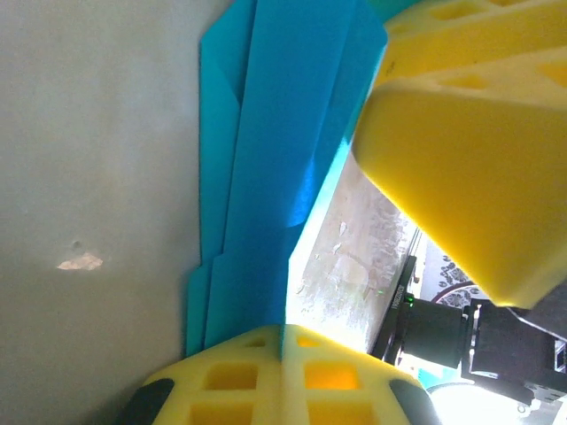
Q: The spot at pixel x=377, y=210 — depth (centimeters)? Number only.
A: 23.0
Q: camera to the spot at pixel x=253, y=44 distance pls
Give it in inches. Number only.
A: 2.6
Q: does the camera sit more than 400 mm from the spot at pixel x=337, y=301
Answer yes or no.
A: No.
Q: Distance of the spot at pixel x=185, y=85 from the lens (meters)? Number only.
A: 0.063
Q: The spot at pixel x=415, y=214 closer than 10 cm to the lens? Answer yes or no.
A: Yes.
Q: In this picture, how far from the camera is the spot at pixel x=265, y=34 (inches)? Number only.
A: 2.6
